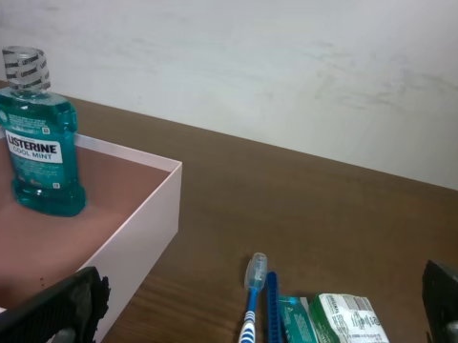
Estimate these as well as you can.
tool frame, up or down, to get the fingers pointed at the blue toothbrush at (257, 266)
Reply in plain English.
To aim directly at the blue toothbrush at (257, 266), the end effector must shift, in its own frame, down.
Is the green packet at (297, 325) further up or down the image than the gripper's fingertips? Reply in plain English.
In the image, the green packet at (297, 325) appears further down.
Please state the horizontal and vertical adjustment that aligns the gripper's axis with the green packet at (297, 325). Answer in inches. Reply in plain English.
The sideways and vertical offset from the gripper's axis to the green packet at (297, 325) is 1.5 in right and 6.4 in down.
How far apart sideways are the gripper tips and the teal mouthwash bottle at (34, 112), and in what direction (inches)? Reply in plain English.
Compared with the fingertips, the teal mouthwash bottle at (34, 112) sits off to the side by 7.9 in left.
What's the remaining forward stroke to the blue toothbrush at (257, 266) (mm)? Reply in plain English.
The fingertips would draw even with the blue toothbrush at (257, 266) after a forward move of 171 mm.
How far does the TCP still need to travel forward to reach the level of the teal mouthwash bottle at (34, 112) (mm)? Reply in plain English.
Measured along the approach axis, the fingertips are short of the teal mouthwash bottle at (34, 112) by 207 mm.
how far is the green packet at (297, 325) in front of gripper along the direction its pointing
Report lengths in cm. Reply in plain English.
The remaining forward travel before the fingers are even with the green packet at (297, 325) is 11.6 cm.
